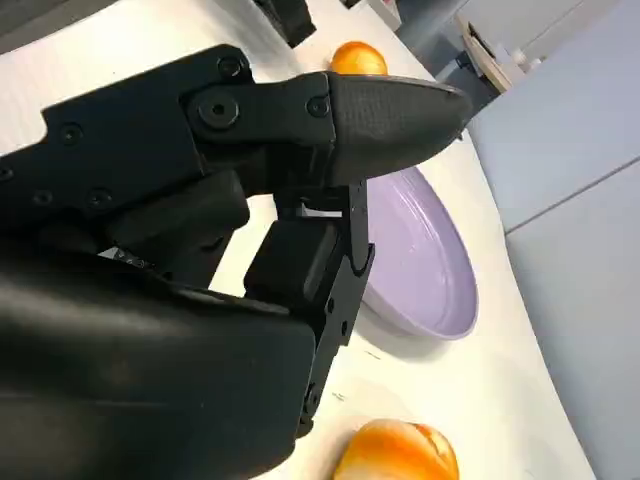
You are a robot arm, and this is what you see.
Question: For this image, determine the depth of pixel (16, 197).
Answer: About 6.1 cm.

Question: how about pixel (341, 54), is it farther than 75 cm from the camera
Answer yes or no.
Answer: No.

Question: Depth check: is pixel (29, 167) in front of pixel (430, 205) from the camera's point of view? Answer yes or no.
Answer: Yes.

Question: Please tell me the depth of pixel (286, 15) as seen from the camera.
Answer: Its depth is about 32.8 cm.

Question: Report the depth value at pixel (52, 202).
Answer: Roughly 6.2 cm.

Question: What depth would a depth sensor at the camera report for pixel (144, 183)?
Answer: I'd estimate 6.4 cm.

